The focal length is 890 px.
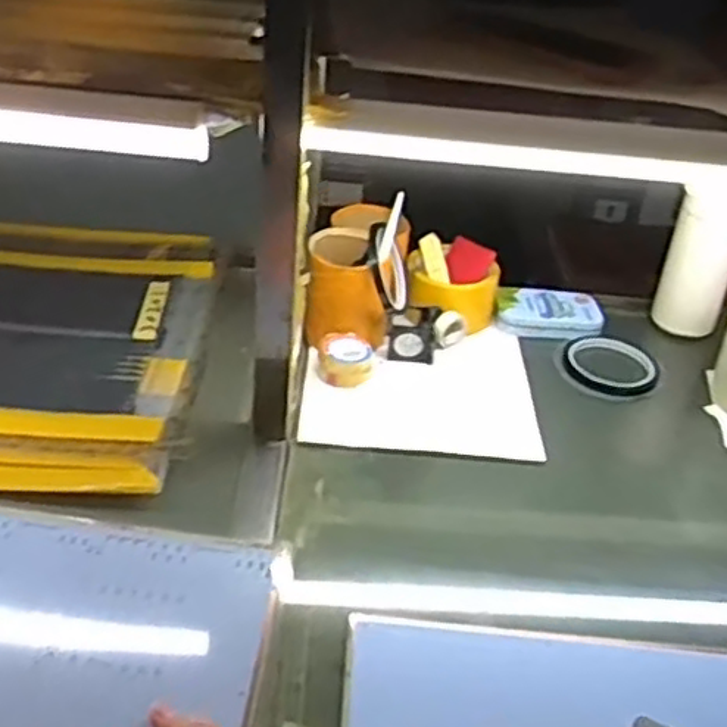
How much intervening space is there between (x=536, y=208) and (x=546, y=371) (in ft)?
3.018

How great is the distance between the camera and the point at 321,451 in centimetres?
77.4

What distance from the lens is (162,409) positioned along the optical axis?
0.782m

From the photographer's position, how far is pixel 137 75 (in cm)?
60.7

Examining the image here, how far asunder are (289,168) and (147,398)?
271mm

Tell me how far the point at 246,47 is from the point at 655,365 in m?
0.532

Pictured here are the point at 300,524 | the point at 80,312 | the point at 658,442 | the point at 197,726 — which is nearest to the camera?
the point at 197,726

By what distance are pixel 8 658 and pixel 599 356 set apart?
62.7 centimetres

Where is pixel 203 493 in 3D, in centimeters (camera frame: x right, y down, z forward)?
(-12.7, 10.0, 71.5)

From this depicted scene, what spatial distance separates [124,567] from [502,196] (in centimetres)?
135.9

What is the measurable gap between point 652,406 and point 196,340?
0.453 meters

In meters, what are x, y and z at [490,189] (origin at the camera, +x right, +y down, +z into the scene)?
(0.265, -0.370, 1.850)

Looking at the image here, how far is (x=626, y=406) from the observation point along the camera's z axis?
2.911 ft

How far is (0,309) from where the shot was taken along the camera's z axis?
937mm

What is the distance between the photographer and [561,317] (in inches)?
38.49

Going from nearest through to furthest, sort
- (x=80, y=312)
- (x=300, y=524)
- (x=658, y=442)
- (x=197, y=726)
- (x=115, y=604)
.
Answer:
(x=197, y=726) < (x=115, y=604) < (x=300, y=524) < (x=658, y=442) < (x=80, y=312)

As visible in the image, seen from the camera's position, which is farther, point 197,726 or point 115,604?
point 115,604

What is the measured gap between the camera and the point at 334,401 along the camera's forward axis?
850mm

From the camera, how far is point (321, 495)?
2.415 ft

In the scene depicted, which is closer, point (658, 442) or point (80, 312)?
point (658, 442)

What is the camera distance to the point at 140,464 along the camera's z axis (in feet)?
2.366

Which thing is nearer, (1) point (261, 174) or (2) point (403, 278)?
(1) point (261, 174)

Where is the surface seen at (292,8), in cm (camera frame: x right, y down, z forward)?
(-4.8, -23.8, 57.6)
